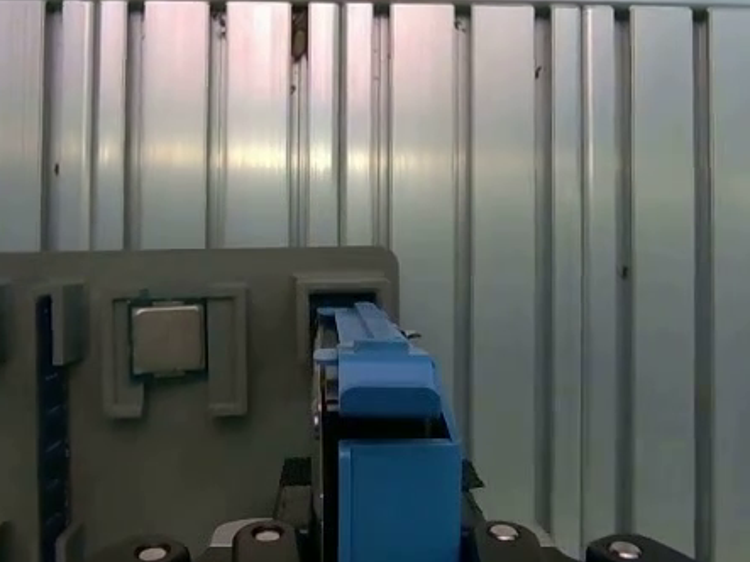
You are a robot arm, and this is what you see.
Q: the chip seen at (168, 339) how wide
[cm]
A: 3.2 cm.
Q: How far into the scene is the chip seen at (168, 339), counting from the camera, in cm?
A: 30.6 cm.
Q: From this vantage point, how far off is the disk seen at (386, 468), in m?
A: 0.114 m.
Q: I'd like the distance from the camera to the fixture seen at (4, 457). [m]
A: 0.312 m.
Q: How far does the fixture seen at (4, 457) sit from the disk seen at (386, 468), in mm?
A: 264 mm.
